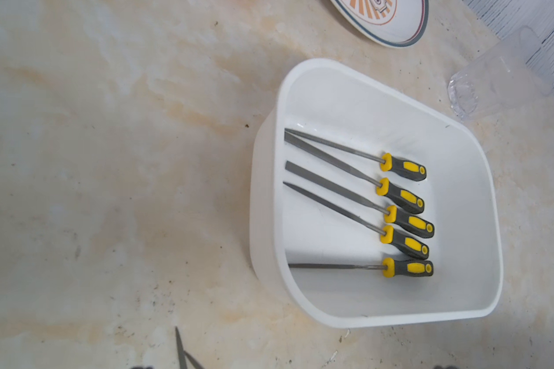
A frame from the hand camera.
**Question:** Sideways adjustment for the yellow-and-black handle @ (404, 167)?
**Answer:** Right by 12.6 cm

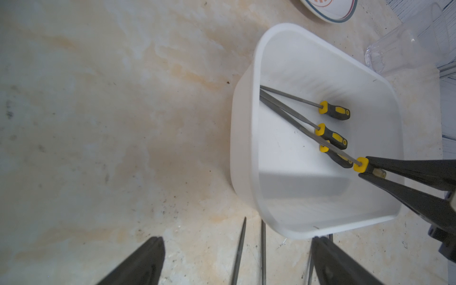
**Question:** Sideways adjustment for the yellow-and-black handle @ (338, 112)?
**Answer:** Right by 15.3 cm

